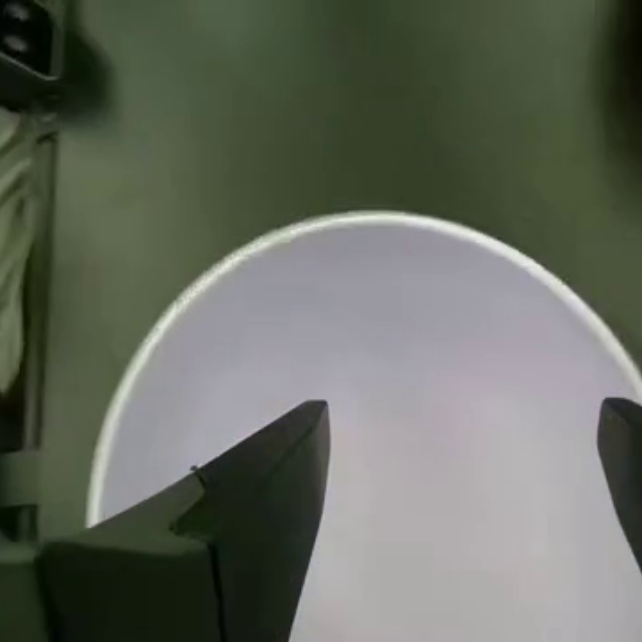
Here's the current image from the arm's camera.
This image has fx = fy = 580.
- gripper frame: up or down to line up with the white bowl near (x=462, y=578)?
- Down.
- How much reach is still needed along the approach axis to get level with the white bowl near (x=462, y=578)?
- 51 mm forward.
